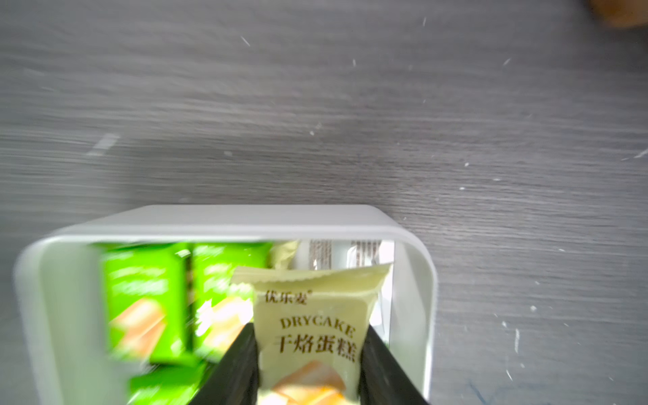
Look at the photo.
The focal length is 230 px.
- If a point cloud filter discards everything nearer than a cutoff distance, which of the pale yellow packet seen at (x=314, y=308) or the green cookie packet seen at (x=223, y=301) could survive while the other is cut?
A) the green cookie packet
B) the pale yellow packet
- A
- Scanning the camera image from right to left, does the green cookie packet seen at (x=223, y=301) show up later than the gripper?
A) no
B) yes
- B
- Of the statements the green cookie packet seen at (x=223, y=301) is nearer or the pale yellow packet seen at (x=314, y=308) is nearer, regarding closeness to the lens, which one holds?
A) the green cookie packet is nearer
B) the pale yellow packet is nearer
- B
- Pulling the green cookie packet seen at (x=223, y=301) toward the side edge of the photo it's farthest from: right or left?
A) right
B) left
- A
